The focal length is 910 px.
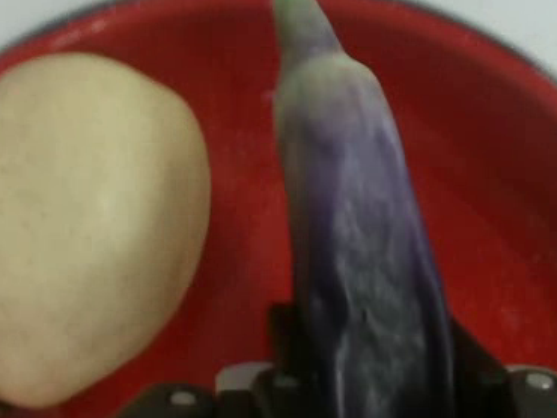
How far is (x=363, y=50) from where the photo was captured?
0.253m

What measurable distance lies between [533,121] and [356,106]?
99 mm

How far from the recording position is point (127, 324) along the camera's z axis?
0.717 feet

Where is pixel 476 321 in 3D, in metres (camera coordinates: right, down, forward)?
(0.054, 0.031, 0.256)

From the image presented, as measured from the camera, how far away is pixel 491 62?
0.238 metres

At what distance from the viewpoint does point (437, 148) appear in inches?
10.33

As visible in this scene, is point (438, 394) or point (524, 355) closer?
point (438, 394)

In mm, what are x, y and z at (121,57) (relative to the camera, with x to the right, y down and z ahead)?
(-44, -43, 255)

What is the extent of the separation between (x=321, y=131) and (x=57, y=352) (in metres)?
0.097

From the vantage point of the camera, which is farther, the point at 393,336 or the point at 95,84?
the point at 95,84

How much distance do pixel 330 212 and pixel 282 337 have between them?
23mm

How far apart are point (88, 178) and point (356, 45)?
0.088m

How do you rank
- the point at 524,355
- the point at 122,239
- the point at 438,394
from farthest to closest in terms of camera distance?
the point at 524,355 > the point at 122,239 > the point at 438,394

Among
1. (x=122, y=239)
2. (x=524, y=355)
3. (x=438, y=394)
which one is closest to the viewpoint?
(x=438, y=394)

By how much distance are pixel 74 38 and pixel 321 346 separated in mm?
136

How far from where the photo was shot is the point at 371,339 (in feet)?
0.487

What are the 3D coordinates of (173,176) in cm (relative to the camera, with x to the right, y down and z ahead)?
(-2.5, -0.8, 21.9)

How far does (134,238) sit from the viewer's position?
0.695 ft

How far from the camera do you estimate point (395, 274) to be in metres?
0.152

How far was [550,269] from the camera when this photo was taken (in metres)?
0.255

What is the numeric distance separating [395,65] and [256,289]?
74 mm

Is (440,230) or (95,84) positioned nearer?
(95,84)

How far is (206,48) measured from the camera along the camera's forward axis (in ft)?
0.847
